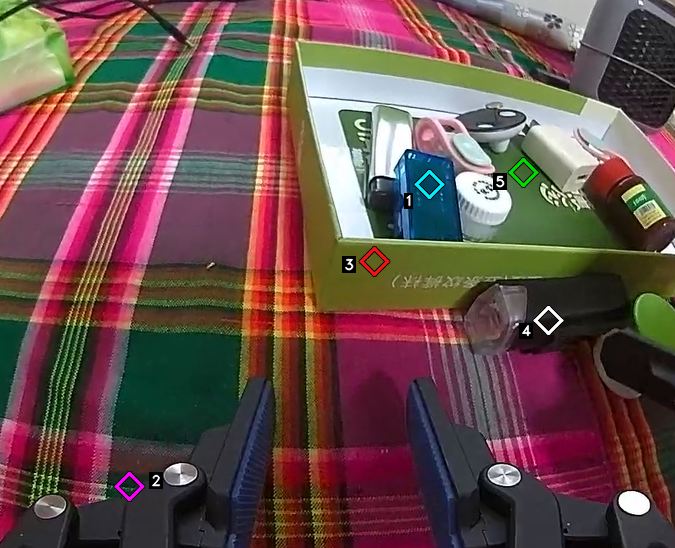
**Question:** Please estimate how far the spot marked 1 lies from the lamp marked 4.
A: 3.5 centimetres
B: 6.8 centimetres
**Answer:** B: 6.8 centimetres

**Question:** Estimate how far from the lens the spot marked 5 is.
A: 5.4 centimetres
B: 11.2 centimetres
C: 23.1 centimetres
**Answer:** C: 23.1 centimetres

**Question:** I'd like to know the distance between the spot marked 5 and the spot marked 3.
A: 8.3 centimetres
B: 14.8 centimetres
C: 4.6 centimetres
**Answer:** B: 14.8 centimetres

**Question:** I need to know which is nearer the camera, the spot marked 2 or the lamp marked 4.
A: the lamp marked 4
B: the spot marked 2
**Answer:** B: the spot marked 2

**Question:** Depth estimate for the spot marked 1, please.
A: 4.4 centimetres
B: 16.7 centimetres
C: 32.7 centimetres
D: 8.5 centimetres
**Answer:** B: 16.7 centimetres

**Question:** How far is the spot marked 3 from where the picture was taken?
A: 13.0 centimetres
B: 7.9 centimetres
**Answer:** A: 13.0 centimetres

